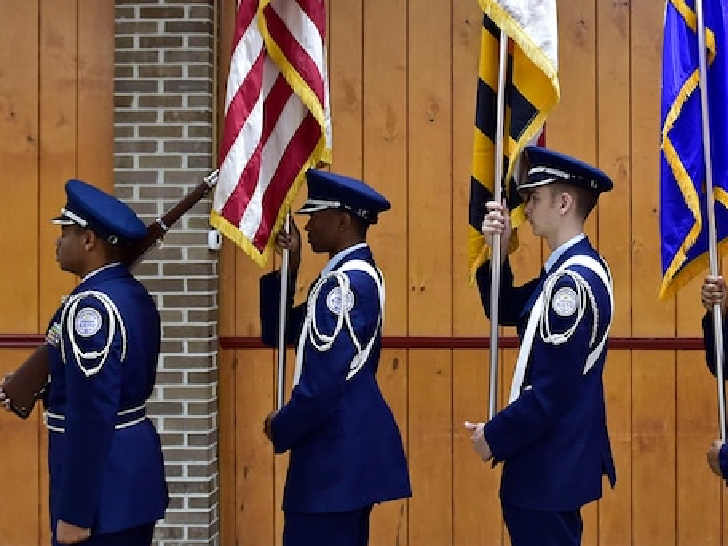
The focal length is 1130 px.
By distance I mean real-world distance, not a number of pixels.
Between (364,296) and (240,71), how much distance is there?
75 cm

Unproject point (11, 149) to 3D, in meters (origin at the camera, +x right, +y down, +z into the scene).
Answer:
(-1.47, -0.53, 5.08)

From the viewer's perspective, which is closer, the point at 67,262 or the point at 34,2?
the point at 67,262

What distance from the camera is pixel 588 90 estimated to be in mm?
4618

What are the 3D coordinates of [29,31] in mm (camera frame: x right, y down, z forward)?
(-1397, -1034, 5053)

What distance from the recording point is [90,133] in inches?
197

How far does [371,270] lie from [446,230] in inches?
68.3

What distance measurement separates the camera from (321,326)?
296 cm

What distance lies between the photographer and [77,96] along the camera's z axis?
5.01 m

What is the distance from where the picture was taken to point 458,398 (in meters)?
4.74

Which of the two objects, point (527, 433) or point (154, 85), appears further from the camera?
point (154, 85)

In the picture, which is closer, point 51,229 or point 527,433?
point 527,433

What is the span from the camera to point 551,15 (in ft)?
9.90

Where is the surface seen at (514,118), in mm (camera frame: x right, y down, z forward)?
(416, -426, 3086)

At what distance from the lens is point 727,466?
9.26ft

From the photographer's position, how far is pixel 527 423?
9.43ft

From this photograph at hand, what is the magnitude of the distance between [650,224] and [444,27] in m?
1.19

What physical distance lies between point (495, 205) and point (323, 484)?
2.79 feet

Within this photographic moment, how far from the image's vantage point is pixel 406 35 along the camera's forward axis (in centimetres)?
474

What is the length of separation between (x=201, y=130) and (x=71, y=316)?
72.8 inches

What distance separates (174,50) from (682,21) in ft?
7.92
